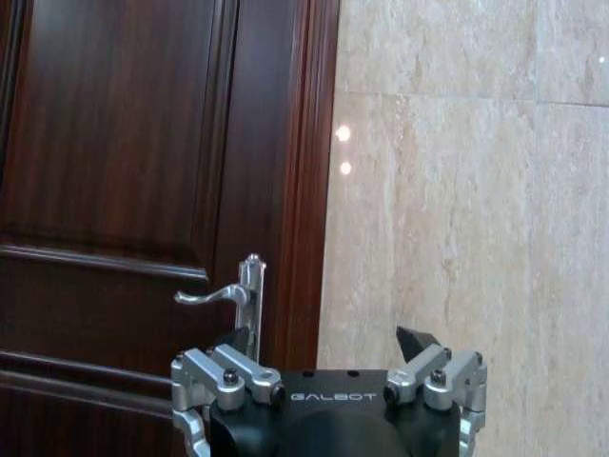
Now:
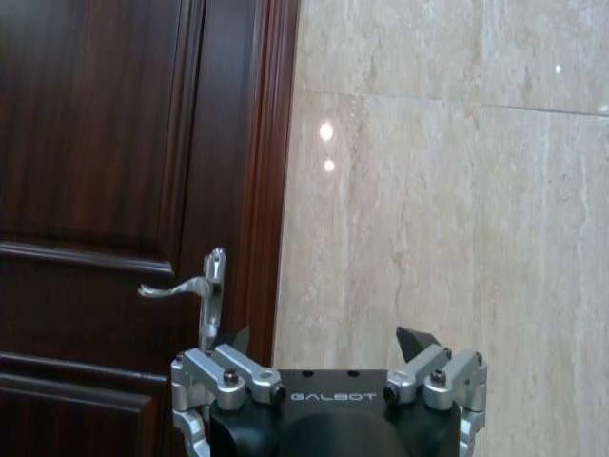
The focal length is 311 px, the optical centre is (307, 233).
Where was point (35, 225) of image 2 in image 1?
[72, 231]
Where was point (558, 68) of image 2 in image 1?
out of view
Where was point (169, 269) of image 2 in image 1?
[204, 276]
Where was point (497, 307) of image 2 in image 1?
[556, 317]
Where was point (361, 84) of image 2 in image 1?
[405, 83]
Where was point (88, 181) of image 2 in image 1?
[123, 187]
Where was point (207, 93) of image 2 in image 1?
[241, 97]
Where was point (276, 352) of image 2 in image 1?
[319, 362]
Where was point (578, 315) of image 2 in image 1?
out of view
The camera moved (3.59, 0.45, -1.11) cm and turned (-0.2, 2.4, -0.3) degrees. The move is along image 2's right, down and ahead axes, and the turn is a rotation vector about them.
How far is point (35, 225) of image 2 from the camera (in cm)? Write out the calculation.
Match in image 1: (72, 231)
Lens distortion: small
With the camera's turn undone = (72, 231) rotated by (0.2, -2.4, 0.3) degrees = (51, 229)
Disparity in x = 51 - 35 = 16 px
Pixels from centre = 51 - 307 = -256 px
Depth = (focal length · move right - pixels from centre · move ahead) / disparity = (311 · 3.59 - (-256) · (-1.11)) / 16 = (1116.49 - 284.16) / 16 = 832.33 / 16 = 52.0 cm
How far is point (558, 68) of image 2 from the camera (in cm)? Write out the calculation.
Match in image 1: out of view, so can't triangulate
Estimated depth ≈ 36.6 cm
